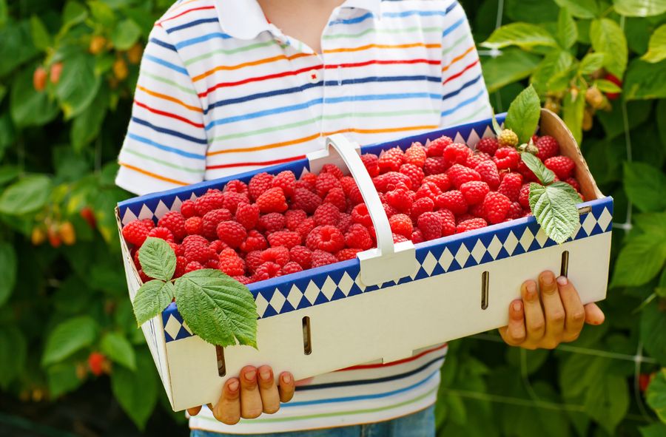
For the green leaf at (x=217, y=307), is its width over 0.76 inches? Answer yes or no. yes
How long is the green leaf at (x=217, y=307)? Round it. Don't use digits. three inches
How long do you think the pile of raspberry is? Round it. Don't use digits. fourteen inches
